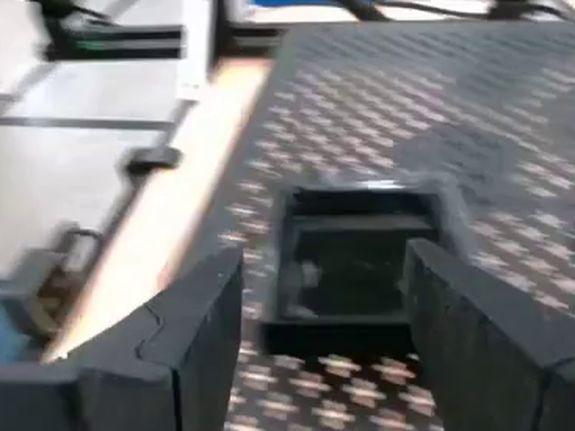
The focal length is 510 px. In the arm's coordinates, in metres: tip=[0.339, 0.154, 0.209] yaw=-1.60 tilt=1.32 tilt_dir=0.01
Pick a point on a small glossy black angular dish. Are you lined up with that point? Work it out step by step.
Small glossy black angular dish: at (347, 224)
Where the gripper would land if lowered straight down: (338, 409)
Offset right in the image ~ 0.009 m
Offset up in the image ~ 0.052 m
Image right, in the arm's axes = (cos(yaw), sin(yaw)) = (cos(-1.60), sin(-1.60)) = (-0.029, -1.000)
Image up, in the arm's axes = (-sin(yaw), cos(yaw)) = (1.000, -0.029)
Move = offset right * image right + offset up * image up = 0.009 * (-0.029, -1.000) + 0.052 * (1.000, -0.029) = (0.052, -0.011) m
New position = tip + move = (0.339, 0.154) + (0.052, -0.011) = (0.391, 0.143) m
Length of the move = sqrt(0.052**2 + (-0.011)**2) = 0.053 m
Lined up (within 0.02 m)? 0.053 >= 0.02, so no
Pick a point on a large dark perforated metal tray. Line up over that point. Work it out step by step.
Large dark perforated metal tray: at (530, 107)
Where the gripper would land if lowered straight down: (338, 409)
Offset right in the image ~ 0.111 m
Offset up in the image ~ 0.148 m
Image right, in the arm's axes = (cos(yaw), sin(yaw)) = (cos(-1.60), sin(-1.60)) = (-0.029, -1.000)
Image up, in the arm's axes = (-sin(yaw), cos(yaw)) = (1.000, -0.029)
Move = offset right * image right + offset up * image up = 0.111 * (-0.029, -1.000) + 0.148 * (1.000, -0.029) = (0.145, -0.115) m
New position = tip + move = (0.339, 0.154) + (0.145, -0.115) = (0.484, 0.039) m
Length of the move = sqrt(0.145**2 + (-0.115)**2) = 0.185 m
Lined up to begin with (within 0.02 m)? 0.185 >= 0.02, so no
